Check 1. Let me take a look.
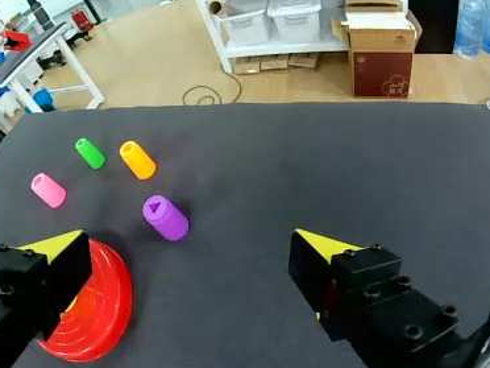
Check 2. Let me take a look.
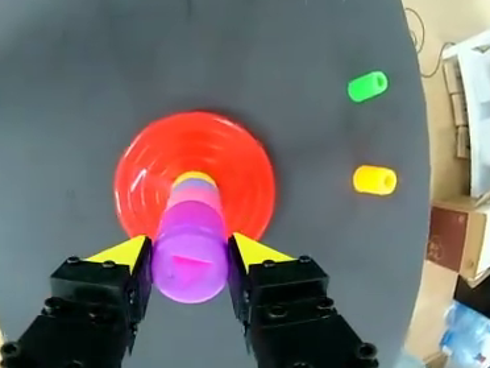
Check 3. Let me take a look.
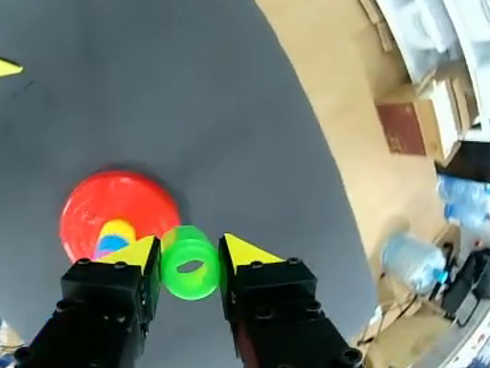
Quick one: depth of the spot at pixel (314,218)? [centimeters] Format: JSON {"estimate_cm": 46.2}
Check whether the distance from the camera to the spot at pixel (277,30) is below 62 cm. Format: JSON {"estimate": false}
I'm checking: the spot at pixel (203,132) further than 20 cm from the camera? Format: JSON {"estimate": true}
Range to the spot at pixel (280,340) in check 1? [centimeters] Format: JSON {"estimate_cm": 23.6}
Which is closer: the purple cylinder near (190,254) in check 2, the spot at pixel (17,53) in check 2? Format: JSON {"estimate": "purple cylinder near (190,254) in check 2"}
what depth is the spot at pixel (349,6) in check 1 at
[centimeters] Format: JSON {"estimate_cm": 112.2}
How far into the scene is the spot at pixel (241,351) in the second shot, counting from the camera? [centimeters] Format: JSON {"estimate_cm": 33.6}
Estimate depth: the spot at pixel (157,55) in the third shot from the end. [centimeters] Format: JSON {"estimate_cm": 221.4}
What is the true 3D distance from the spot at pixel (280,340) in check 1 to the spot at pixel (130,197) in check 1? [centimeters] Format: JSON {"estimate_cm": 27.6}
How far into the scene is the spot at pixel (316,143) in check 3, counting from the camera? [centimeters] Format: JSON {"estimate_cm": 43.3}
